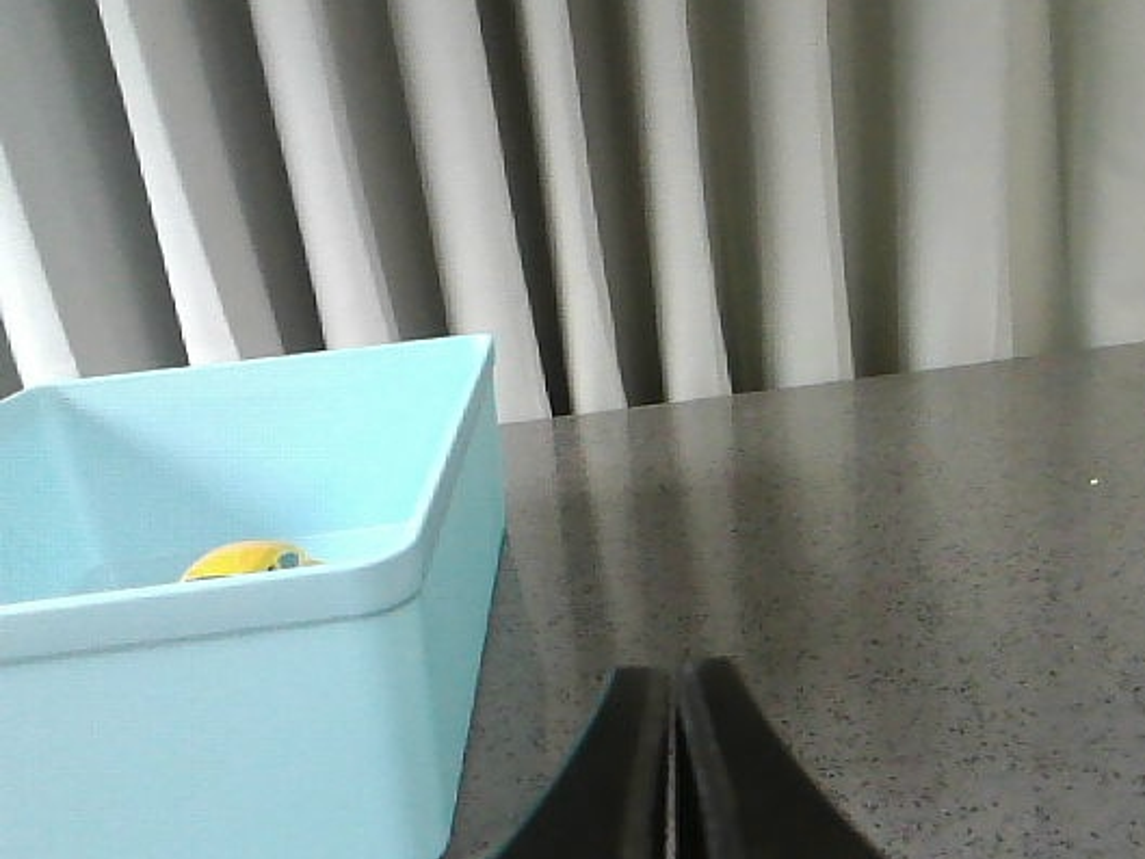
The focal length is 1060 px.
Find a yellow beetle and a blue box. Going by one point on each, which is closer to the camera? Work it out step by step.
Yellow beetle: pixel (243, 557), depth ≈ 45.1 cm
Blue box: pixel (252, 734), depth ≈ 27.9 cm
Depths: 27.9 < 45.1
Closer to the camera: blue box
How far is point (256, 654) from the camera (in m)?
0.271
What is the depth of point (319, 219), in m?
0.734
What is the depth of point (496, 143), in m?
0.736
